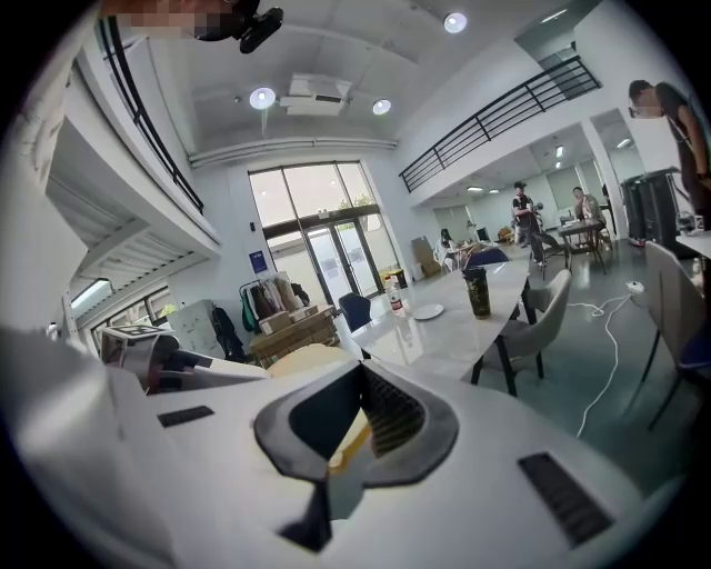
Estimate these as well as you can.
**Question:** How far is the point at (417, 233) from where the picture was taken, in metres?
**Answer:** Around 5.215 m.

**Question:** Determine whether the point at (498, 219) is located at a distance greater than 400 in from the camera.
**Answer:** no

